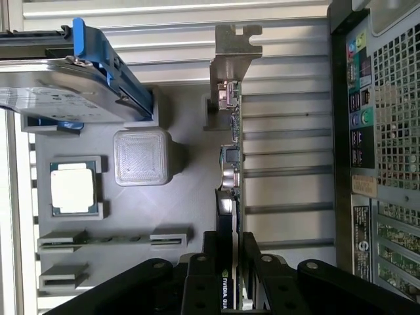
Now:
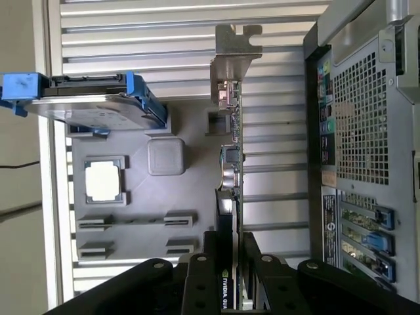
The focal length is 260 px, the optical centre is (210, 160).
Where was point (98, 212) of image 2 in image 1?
[67, 228]
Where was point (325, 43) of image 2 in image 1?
[361, 7]
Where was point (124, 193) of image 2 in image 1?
[100, 204]
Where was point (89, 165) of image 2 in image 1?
[56, 168]
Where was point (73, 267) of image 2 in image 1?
[38, 295]
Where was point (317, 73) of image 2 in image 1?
[346, 51]
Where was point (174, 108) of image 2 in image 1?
[164, 96]
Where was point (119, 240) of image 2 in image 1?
[94, 263]
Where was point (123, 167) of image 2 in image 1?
[99, 170]
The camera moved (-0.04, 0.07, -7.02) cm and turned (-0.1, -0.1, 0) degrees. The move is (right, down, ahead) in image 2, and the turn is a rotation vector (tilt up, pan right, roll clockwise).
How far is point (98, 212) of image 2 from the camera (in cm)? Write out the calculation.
Same point in image 1: (67, 228)
Lens distortion: small
Corrected for the turn = (67, 228) rotated by (0.1, 0.1, 0) degrees = (68, 227)
Parallax in x = 68 − 98 = -30 px
Pixels from centre = 68 − 210 = -142 px
Depth = (focal length × move right − pixels from centre × move ahead) ÷ parallax = (260 × (-0.04) − (-142) × (-7.02)) ÷ (-30) = (-10.4 − 996.84) ÷ (-30) = -1007.24 ÷ (-30) = 33.6 cm
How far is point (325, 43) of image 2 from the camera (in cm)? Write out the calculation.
Same point in image 1: (361, 7)
Lens distortion: small
Corrected for the turn = (361, 7) rotated by (0.1, 0.1, 0) degrees = (362, 6)
Parallax in x = 362 − 325 = 37 px
Pixels from centre = 362 − 210 = 152 px
Depth = (focal length × move right − pixels from centre × move ahead) ÷ parallax = (260 × (-0.04) − 152 × (-7.02)) ÷ 37 = (-10.4 − (-1067.04)) ÷ 37 = 1056.64 ÷ 37 = 28.6 cm
